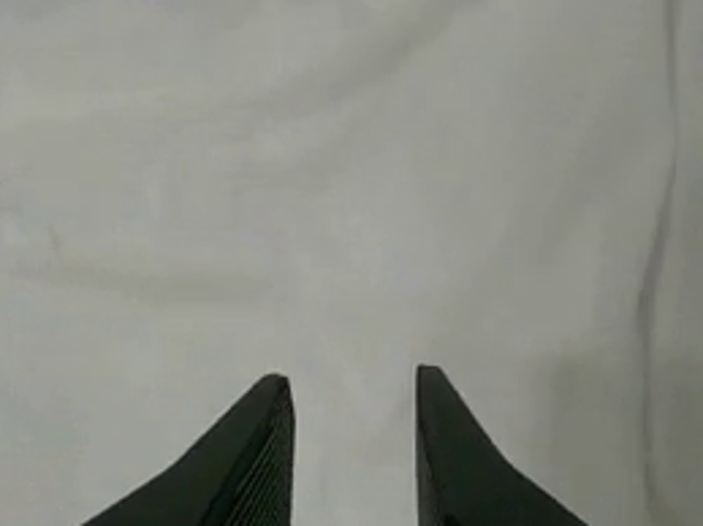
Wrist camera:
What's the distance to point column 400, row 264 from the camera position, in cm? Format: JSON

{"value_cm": 24.6}

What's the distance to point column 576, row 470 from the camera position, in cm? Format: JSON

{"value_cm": 22.2}

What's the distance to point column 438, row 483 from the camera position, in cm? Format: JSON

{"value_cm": 10.2}

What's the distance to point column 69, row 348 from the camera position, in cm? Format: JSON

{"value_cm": 33.8}

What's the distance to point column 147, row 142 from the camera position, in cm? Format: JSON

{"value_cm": 30.1}

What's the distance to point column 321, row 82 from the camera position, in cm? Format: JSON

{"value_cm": 25.6}

